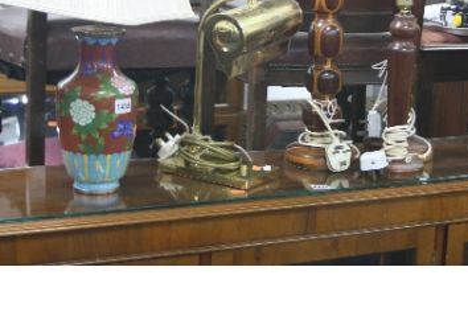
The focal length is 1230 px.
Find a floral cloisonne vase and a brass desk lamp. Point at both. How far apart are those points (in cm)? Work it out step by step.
Floral cloisonne vase: pixel (97, 114), depth: about 200.4 cm
Brass desk lamp: pixel (233, 60), depth: about 218.9 cm
Offset in the image plane: about 22.9 cm
Depth offset = 218.9 - 200.4 = 18.5 cm
Total distance = sqrt(offset in the image plane^2 + depth offset^2) = sqrt(22.9^2 + 18.5^2) = 29.4 cm
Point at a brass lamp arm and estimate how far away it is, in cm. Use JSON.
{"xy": [202, 50], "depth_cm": 221.6}
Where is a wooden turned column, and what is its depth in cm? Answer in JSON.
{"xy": [324, 45], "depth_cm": 224.8}
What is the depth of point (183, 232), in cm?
202.3
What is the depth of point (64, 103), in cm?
201.7
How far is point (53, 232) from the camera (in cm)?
193.2
